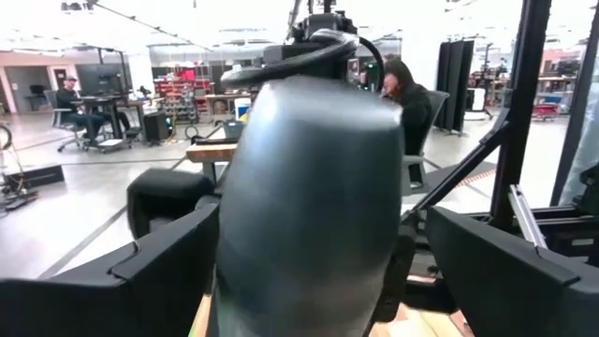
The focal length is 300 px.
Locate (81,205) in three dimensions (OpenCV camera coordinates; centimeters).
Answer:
(-222.7, 35.0, 304.5)

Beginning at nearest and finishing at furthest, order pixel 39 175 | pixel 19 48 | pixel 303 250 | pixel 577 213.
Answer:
pixel 303 250
pixel 577 213
pixel 39 175
pixel 19 48

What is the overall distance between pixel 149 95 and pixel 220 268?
18.755 feet

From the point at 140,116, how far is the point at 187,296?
5.479 m

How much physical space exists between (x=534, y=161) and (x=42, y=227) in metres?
4.864

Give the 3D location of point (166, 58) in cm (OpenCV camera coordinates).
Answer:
(-228.6, -190.3, 509.1)

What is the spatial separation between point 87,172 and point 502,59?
6.407 meters

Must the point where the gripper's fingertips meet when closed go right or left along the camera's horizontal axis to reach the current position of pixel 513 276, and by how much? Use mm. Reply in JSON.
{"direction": "right", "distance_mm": 39}

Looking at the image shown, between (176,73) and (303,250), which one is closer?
(303,250)

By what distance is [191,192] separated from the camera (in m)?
0.159

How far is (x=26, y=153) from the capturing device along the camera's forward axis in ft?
13.276

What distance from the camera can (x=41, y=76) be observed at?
4.741 meters

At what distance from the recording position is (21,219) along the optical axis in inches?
109.25

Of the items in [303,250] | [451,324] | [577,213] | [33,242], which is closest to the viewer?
[303,250]

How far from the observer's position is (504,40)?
470.3cm

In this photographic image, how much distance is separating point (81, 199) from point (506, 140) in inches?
150.05

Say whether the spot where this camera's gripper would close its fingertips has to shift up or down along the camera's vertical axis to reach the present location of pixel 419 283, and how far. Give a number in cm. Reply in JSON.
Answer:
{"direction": "down", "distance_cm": 4.9}

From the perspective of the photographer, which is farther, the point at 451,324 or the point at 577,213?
the point at 577,213

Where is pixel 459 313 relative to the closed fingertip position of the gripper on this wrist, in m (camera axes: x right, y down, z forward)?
(0.215, 0.184, 0.319)

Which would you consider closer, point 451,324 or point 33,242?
point 451,324

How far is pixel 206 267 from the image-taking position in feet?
0.295

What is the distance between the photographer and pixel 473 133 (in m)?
4.587

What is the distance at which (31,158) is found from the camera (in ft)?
13.056

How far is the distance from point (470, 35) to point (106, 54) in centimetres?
582.7

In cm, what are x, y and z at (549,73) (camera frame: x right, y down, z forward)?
(373.8, -146.6, 450.2)

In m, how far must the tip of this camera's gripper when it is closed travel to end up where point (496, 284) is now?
0.053

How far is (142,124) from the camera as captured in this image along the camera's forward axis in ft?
15.982
